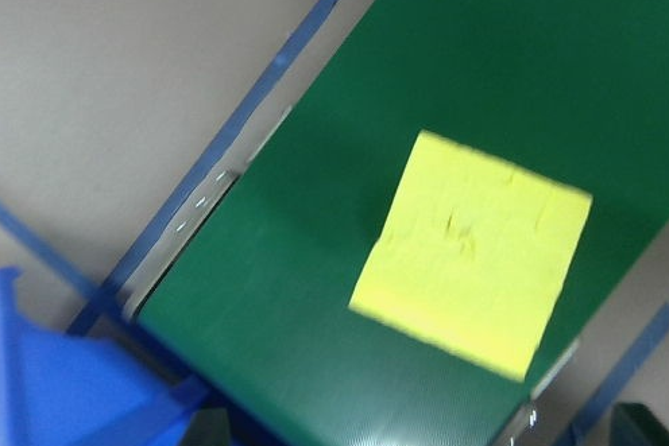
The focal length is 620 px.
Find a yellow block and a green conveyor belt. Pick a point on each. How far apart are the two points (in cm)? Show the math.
Yellow block: at (466, 267), depth ~ 22.4 cm
Green conveyor belt: at (588, 27), depth ~ 25.0 cm
Gap across the image ~ 10.8 cm
Depth gap = 25.0 - 22.4 = 2.6 cm
Distance = sqrt(gap across the image**2 + depth gap**2) = sqrt(10.8**2 + 2.6**2) = 11.1 cm
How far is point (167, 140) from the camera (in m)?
0.346
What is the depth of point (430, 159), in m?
0.229
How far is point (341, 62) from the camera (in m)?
0.260
